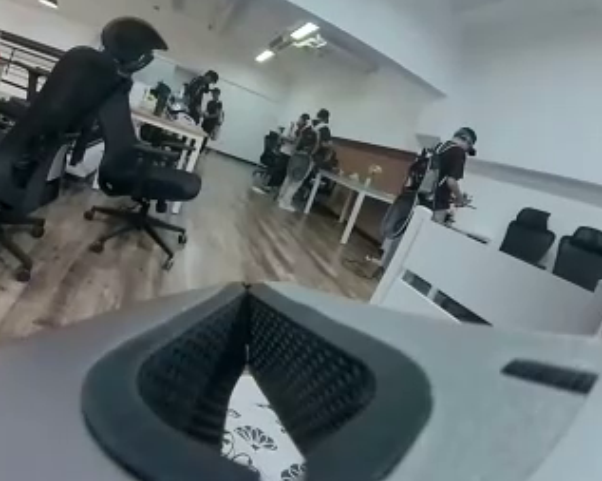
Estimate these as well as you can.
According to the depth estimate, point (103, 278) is 120 centimeters from the camera.
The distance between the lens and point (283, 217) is 381 centimeters.
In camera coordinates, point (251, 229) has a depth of 284 centimeters.
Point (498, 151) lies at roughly 269 centimeters from the camera.
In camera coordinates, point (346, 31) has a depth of 225 centimeters.
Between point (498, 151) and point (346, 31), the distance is 199 centimeters.
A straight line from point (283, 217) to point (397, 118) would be 213 centimeters long.
